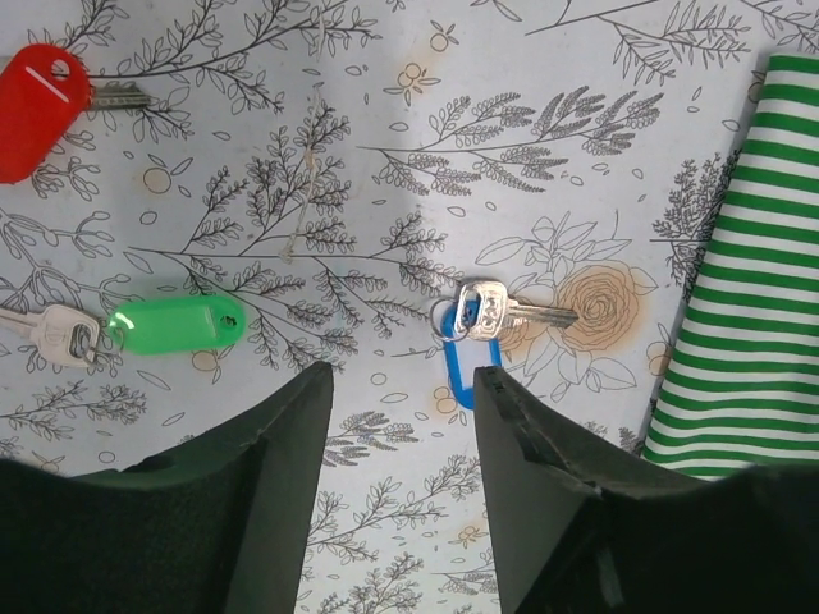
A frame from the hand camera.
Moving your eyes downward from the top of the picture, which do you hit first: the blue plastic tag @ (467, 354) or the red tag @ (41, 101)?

the red tag

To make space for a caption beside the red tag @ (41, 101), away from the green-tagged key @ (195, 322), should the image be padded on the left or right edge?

left

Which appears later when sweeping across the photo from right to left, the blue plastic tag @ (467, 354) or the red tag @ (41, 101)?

the red tag

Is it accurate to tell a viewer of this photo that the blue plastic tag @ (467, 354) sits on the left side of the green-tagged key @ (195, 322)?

no

